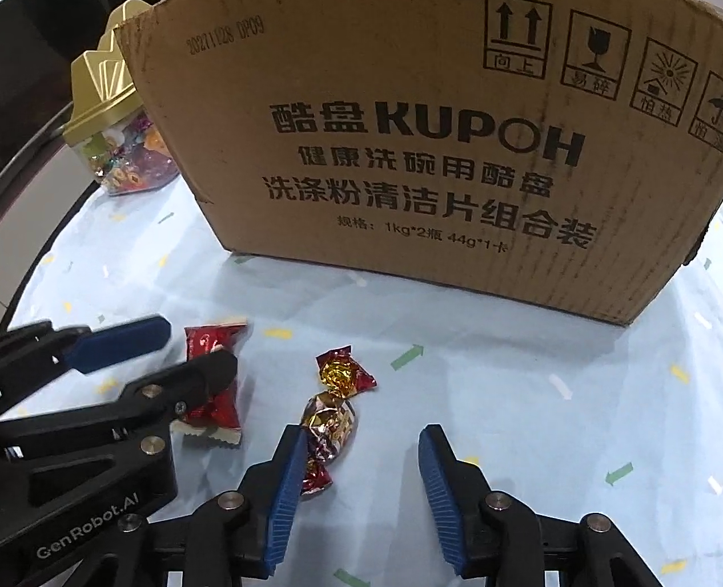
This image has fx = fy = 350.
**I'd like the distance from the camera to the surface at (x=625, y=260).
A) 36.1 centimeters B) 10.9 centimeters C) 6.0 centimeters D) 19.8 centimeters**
B

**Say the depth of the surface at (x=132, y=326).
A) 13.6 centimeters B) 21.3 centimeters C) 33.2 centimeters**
A

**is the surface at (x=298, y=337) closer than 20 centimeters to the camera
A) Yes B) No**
A

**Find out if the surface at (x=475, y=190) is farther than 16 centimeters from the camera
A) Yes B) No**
B

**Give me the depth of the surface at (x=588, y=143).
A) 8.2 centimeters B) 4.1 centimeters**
A

